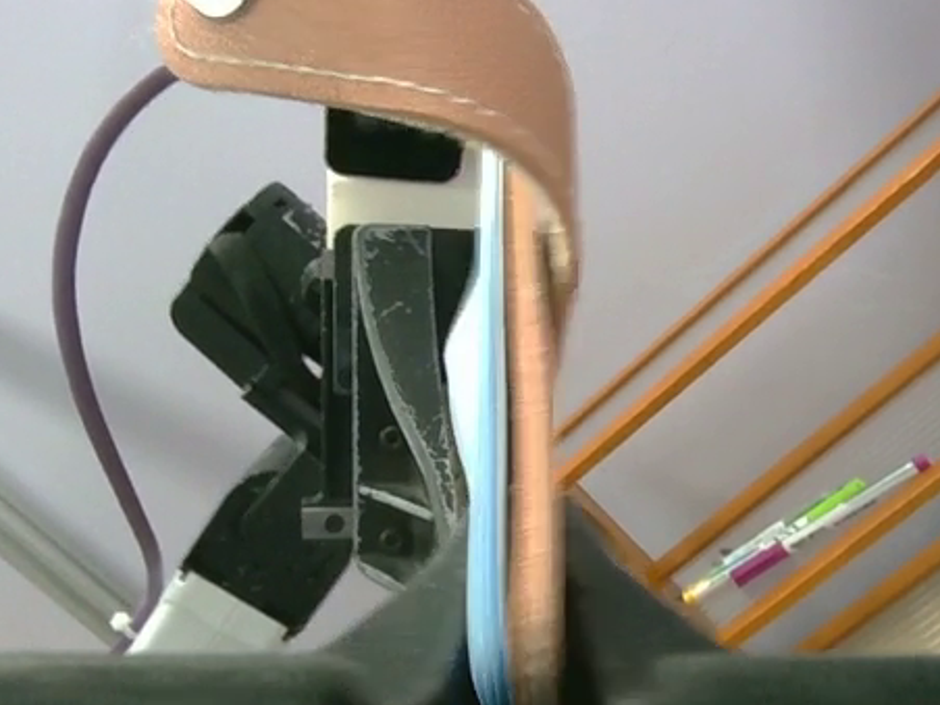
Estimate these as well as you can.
Along the camera's viewing axis, the holder located at (537, 333) is 3.6 inches out.
